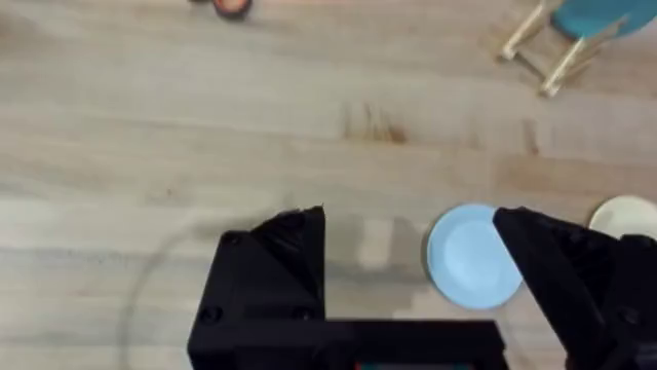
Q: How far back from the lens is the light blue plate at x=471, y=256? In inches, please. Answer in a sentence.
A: Seen from the camera, the light blue plate at x=471, y=256 lies at a depth of 16.2 inches.
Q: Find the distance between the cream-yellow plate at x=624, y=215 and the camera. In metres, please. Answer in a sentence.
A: The cream-yellow plate at x=624, y=215 appears at a camera distance of 0.442 metres.
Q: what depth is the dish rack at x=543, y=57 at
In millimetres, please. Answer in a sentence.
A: The estimated depth of the dish rack at x=543, y=57 from the camera is 470 millimetres.
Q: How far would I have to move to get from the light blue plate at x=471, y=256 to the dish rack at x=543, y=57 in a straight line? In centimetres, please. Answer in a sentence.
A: The vector from the light blue plate at x=471, y=256 to the dish rack at x=543, y=57 has a length of 27.2 centimetres.
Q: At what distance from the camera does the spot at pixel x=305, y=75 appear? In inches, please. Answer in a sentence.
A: The depth of the spot at pixel x=305, y=75 is 16.7 inches.
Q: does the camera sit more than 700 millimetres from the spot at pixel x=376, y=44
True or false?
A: false
